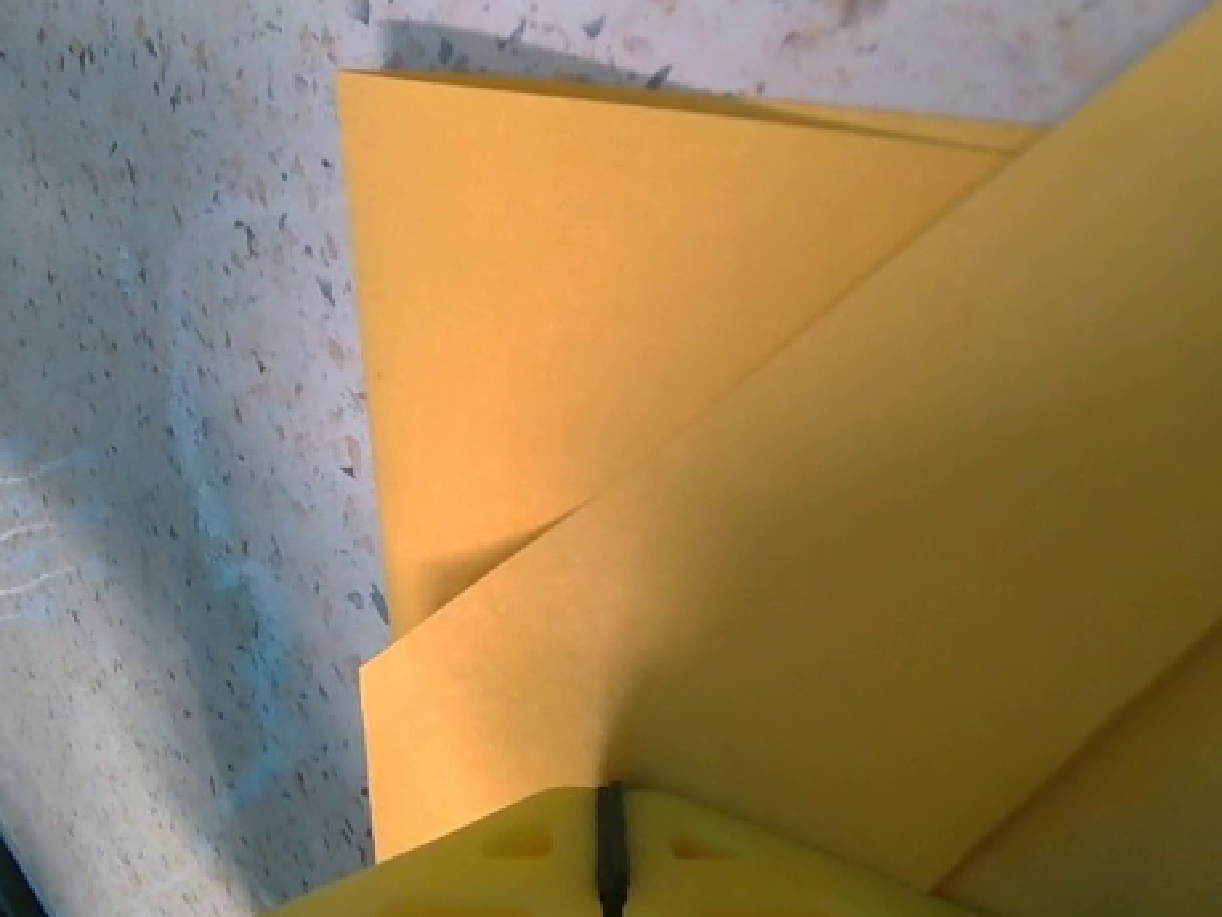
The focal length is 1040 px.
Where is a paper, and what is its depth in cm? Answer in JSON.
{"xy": [875, 594], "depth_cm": 6.5}
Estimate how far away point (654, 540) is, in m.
0.077
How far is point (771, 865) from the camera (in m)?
0.074
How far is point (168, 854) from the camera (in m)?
0.234
